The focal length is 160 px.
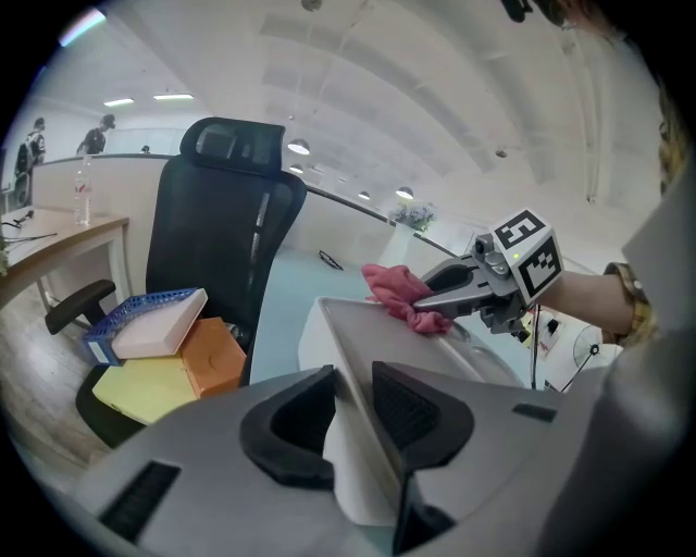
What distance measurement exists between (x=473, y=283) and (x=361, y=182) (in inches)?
223.38

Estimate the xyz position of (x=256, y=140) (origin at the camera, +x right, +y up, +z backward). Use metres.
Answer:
(-0.267, 0.399, -0.345)

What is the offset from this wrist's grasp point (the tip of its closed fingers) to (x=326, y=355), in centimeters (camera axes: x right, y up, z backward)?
(-2.6, -0.5, -1.2)

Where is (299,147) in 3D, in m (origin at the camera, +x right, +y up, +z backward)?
(-1.027, 2.726, -2.732)

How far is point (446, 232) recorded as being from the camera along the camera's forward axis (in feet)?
14.329

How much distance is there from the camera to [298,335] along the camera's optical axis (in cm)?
23.6

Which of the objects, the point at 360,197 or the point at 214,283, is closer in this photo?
the point at 214,283

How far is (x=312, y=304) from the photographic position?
332 millimetres

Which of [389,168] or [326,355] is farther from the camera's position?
[389,168]

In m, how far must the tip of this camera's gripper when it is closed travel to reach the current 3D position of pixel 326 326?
0.038

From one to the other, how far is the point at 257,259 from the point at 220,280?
0.456 ft

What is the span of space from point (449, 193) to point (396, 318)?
5047mm

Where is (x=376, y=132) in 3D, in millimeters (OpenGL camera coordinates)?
(620, 3449, -3013)

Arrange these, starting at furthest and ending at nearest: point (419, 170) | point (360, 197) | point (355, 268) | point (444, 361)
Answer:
point (360, 197) > point (419, 170) > point (355, 268) > point (444, 361)

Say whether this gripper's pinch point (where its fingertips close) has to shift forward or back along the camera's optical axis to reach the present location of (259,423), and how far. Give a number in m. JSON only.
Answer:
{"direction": "back", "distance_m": 0.068}

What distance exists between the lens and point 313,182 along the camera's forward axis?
4.895 metres

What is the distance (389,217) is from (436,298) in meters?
0.470

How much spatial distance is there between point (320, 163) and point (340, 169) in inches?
27.24

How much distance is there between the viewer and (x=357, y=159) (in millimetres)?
4147

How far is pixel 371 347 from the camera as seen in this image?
135 mm

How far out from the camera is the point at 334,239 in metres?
0.685

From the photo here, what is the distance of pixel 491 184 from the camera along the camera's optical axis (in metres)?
2.759

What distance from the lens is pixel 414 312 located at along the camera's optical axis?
20.3 centimetres

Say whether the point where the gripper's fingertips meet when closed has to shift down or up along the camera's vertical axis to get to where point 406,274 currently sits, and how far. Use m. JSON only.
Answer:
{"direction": "up", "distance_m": 0.062}

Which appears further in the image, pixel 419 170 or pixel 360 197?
pixel 360 197

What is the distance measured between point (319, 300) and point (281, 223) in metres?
0.389

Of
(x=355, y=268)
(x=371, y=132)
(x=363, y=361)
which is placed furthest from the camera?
(x=371, y=132)
